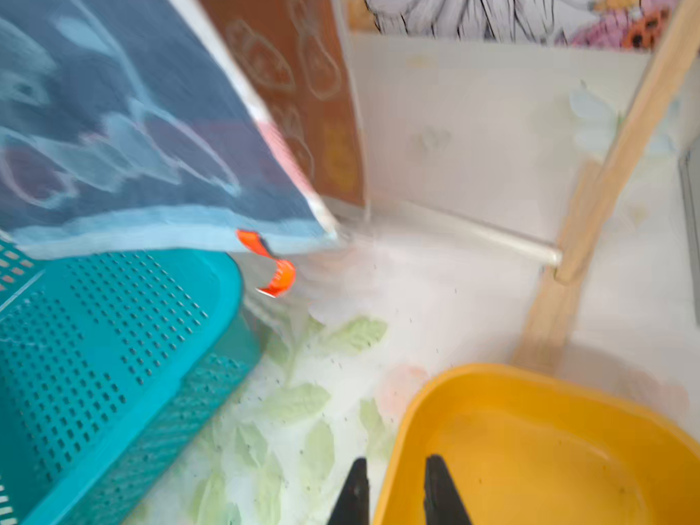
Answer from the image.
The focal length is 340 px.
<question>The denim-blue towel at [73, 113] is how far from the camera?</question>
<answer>approx. 0.172 meters</answer>
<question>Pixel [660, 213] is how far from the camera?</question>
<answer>approx. 0.265 meters</answer>
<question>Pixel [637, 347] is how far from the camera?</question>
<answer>approx. 0.224 meters</answer>
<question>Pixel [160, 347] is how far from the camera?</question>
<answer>approx. 0.334 meters</answer>
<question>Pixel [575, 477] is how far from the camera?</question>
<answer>approx. 0.197 meters</answer>
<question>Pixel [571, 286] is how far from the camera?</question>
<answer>approx. 0.248 meters</answer>
